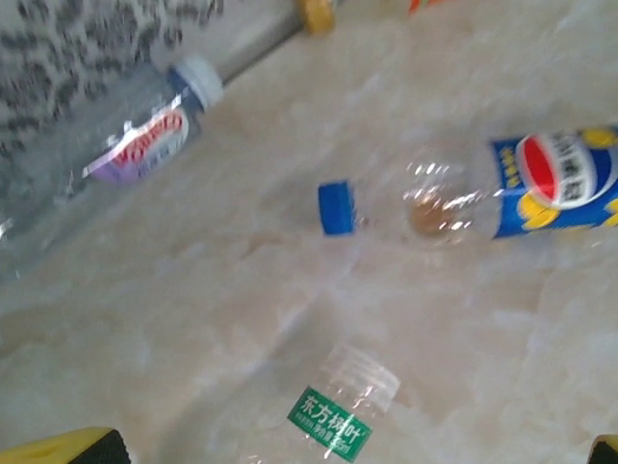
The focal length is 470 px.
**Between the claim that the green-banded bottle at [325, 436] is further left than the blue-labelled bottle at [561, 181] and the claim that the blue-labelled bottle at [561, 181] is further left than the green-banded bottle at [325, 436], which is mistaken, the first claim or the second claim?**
the second claim

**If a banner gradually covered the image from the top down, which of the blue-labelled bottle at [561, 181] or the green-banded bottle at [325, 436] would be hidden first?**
the blue-labelled bottle

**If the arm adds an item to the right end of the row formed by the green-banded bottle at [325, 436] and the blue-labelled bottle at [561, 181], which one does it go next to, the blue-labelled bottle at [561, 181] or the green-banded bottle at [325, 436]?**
the blue-labelled bottle

